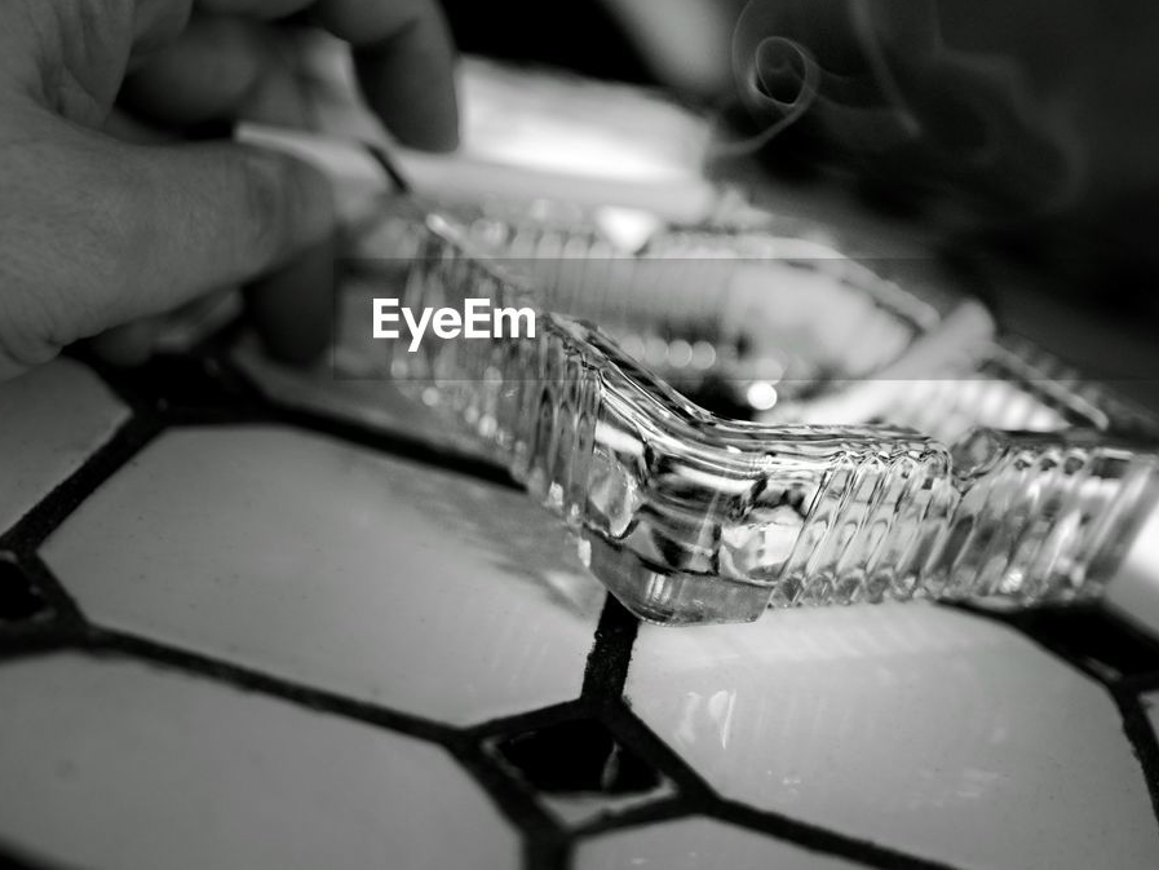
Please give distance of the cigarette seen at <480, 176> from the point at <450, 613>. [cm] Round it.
~10 cm.

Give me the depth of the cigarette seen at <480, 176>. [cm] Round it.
~33 cm.

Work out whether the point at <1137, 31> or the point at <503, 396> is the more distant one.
The point at <1137, 31>.

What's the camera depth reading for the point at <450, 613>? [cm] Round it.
~25 cm.

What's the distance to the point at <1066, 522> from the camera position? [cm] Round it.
~28 cm.

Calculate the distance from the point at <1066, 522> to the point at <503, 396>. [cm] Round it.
~8 cm.

